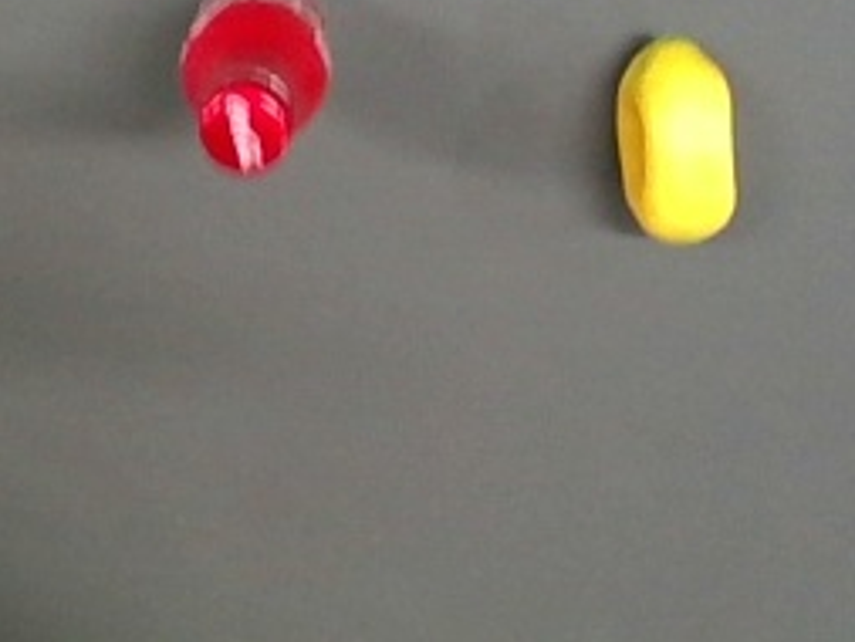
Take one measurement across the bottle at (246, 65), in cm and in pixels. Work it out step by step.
Physical size ≈ 5.0 cm
Edges: (185, 35), (321, 103)
Apparent size = √((321 − 185)² + (103 − 35)²) = 152 px
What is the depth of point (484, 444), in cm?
61.7
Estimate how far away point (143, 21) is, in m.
0.55
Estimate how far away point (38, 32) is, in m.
0.55
